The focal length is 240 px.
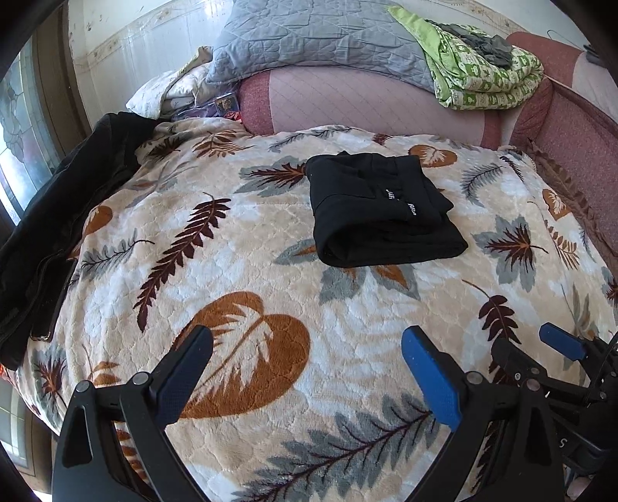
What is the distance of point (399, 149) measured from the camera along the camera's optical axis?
17.51 inches

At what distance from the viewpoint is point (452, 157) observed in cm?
42.9

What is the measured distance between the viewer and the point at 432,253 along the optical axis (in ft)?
0.819

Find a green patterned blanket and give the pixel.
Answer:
(479, 77)

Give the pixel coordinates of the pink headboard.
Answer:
(367, 108)

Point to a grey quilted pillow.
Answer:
(321, 39)

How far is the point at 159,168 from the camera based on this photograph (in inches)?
16.68

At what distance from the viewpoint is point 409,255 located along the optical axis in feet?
0.820

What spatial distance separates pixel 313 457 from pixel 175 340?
0.160 meters

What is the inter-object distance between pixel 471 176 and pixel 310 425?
49.6 centimetres

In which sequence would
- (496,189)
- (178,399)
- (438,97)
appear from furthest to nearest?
1. (438,97)
2. (496,189)
3. (178,399)

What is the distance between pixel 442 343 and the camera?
0.607ft

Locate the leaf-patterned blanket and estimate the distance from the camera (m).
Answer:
[247, 286], 0.239 m

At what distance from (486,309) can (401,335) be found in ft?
0.374

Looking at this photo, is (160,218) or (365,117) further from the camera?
(365,117)

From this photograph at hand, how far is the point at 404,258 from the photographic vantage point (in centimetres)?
25.1

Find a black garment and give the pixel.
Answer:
(50, 216)

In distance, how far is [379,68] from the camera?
43.8 centimetres

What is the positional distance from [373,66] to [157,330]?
0.689 m

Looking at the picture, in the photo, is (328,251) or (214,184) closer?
(328,251)

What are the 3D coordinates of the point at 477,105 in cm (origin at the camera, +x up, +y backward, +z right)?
(39.8, -39.9, 44.2)

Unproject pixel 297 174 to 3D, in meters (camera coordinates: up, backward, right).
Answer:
(0.141, -0.379, -0.016)
